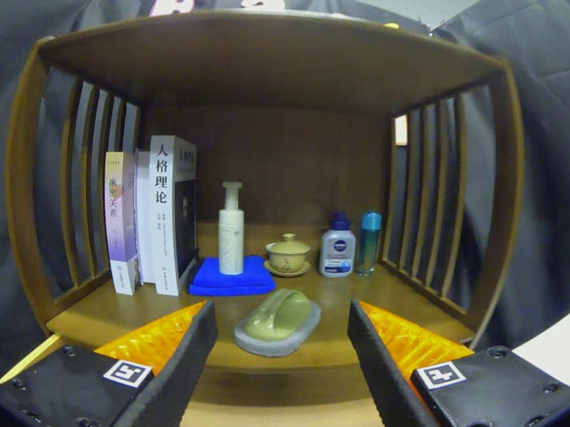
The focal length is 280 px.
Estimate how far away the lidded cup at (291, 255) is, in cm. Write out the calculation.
Actual size ≈ 7.5 cm
Endpoints: (267, 255), (310, 255)
Apparent size = 310 - 267 = 43 px
Depth = focal length × actual size / apparent size = 280 × 7.5 / 43 = 48.8 cm
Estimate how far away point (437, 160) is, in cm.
37.9
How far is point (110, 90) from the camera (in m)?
0.350
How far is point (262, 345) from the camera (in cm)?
24.2
